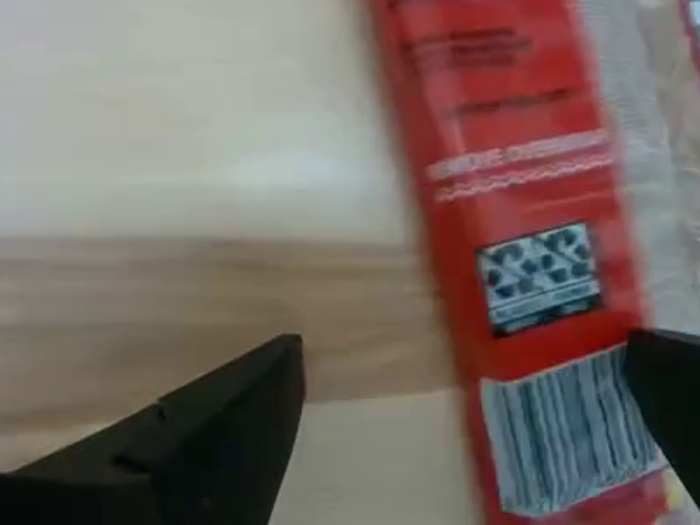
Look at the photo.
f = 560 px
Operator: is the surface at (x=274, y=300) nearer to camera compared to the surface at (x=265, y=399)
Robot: no
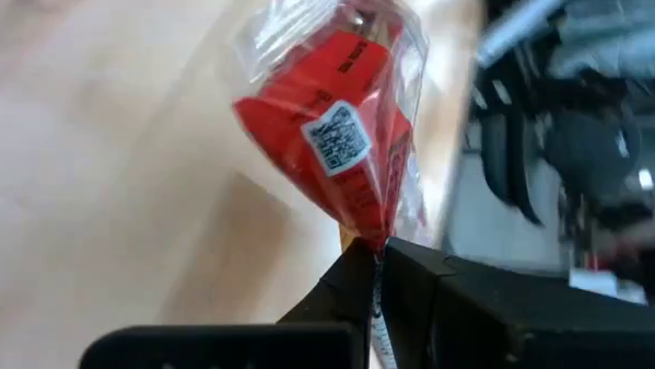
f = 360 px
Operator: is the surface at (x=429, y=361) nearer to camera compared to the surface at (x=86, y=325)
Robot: yes
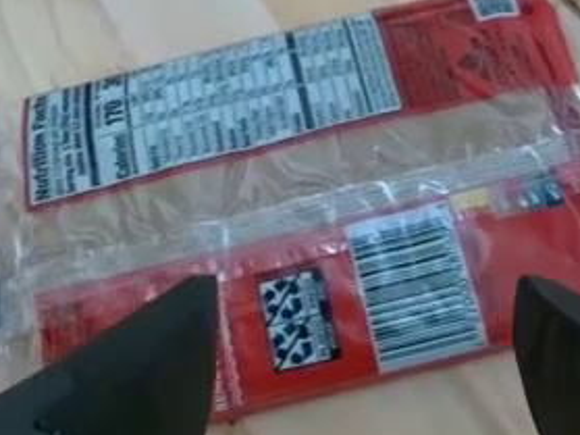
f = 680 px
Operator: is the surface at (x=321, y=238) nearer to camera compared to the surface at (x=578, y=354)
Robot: no
